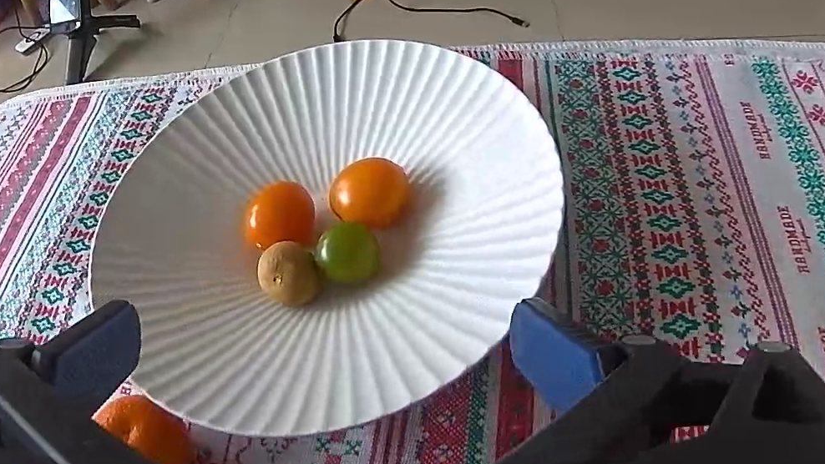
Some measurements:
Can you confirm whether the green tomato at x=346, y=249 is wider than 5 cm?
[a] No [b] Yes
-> a
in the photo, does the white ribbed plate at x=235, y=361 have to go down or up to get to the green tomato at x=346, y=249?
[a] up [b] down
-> a
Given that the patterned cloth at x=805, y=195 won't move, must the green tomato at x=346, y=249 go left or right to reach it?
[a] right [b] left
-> a
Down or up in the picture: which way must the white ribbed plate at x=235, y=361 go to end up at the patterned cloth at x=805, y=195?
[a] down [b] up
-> b
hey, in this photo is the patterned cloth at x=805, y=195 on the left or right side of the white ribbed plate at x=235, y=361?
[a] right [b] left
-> a
